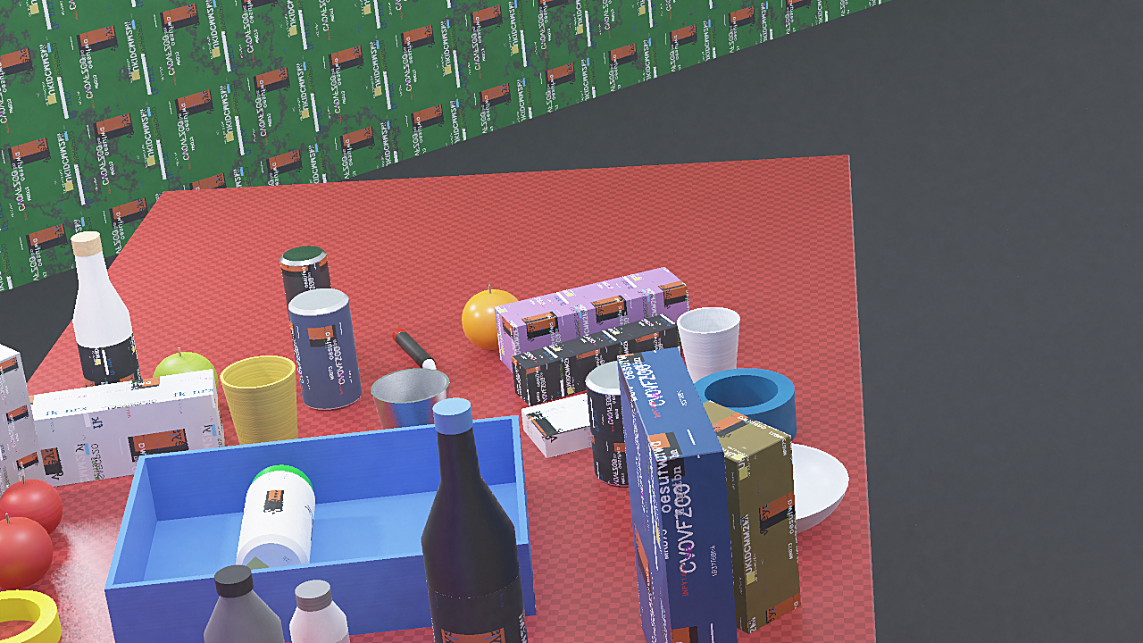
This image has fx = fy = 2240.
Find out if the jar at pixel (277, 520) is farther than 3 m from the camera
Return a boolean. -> False
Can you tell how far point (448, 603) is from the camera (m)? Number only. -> 1.8
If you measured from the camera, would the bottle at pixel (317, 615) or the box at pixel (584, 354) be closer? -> bottle
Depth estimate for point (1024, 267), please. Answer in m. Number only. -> 4.4
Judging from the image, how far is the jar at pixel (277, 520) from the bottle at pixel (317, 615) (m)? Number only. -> 0.2
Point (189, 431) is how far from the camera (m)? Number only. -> 2.4
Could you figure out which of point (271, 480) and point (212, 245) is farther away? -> point (212, 245)
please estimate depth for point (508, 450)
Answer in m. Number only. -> 2.2
